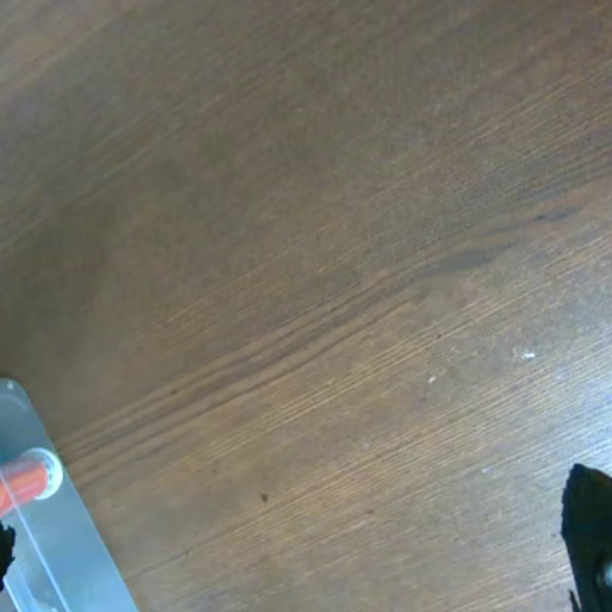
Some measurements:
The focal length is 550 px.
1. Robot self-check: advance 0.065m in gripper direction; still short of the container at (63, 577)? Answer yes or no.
yes
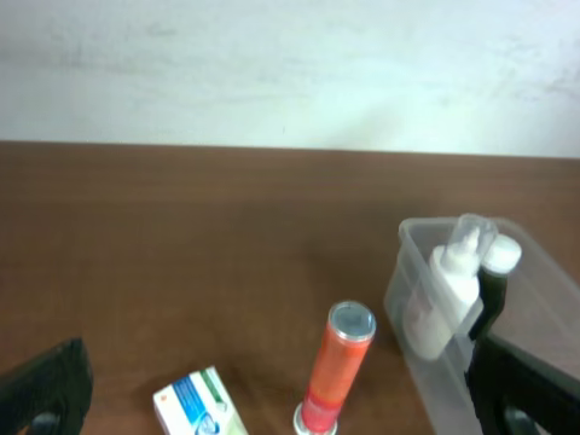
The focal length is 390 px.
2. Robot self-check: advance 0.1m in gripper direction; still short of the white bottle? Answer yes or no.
yes
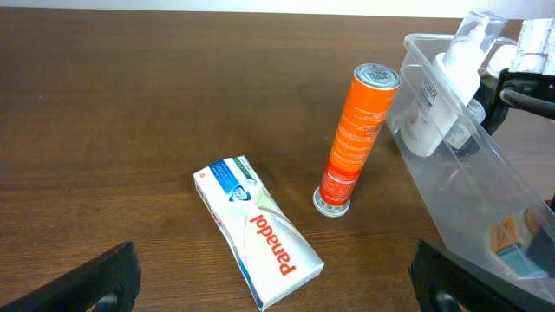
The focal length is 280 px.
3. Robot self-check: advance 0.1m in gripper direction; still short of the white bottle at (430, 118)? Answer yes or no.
yes
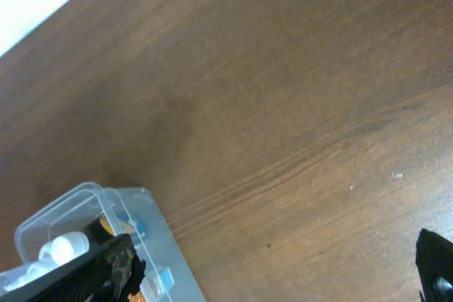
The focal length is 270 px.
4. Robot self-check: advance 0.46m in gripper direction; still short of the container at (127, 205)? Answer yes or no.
no
